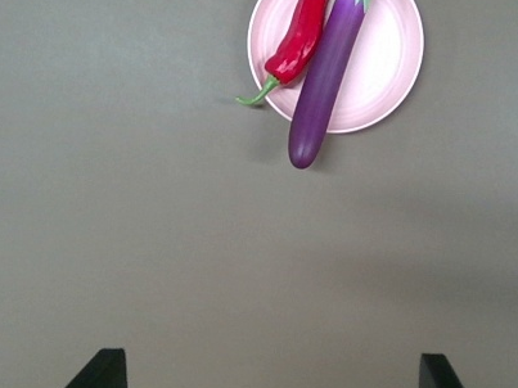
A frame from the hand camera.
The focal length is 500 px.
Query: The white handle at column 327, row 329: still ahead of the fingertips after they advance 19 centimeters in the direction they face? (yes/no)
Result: I can't find the white handle in this picture.
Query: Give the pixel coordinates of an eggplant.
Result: column 329, row 61
